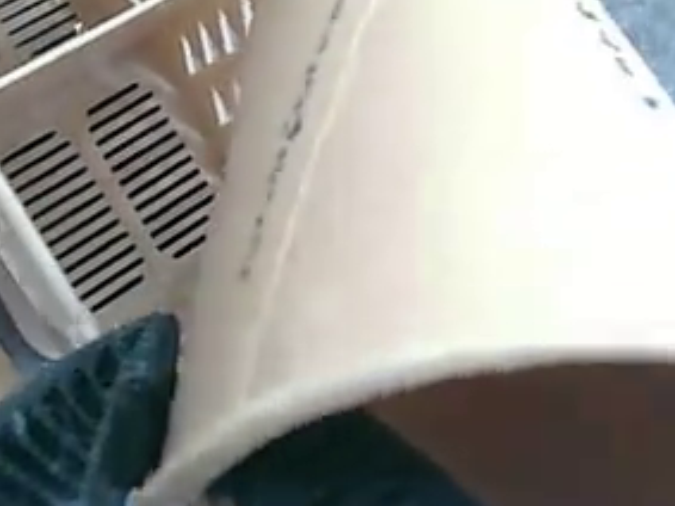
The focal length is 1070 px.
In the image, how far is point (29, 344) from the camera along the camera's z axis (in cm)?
29.9

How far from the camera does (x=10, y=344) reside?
298mm

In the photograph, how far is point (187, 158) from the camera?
0.987ft

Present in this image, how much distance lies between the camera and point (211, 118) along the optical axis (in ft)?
0.95

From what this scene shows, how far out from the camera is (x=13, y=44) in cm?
29.1

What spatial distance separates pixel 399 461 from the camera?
101 mm

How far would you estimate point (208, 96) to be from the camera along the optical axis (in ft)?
0.93

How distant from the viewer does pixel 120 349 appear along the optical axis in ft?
0.39
